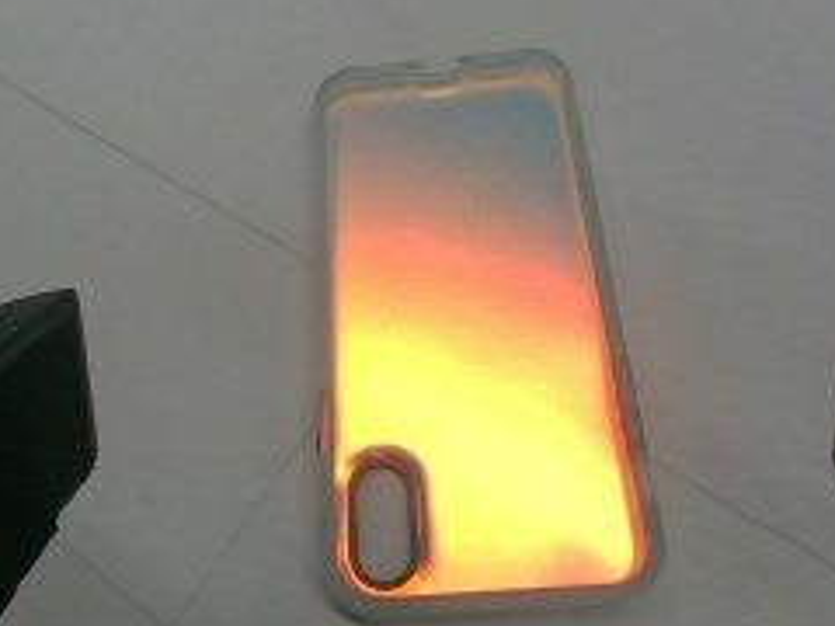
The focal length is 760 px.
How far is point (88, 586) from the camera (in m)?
0.176
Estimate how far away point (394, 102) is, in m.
0.227
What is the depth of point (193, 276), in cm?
20.8
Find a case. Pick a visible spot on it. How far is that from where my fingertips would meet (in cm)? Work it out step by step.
Where the fingertips would meet: at (451, 321), depth ~ 11.2 cm
Case: at (457, 488), depth ~ 17.9 cm
Ahead = object depth - fingertip depth = 17.9 - 11.2 = 6.7 cm
Right of the fingertips ~ 0.7 cm
Down from the fingertips ~ 4.4 cm
Distance = sqrt(ahead**2 + right**2 + down**2) = sqrt(6.7**2 + 0.7**2 + 4.4**2) = 8.0 cm
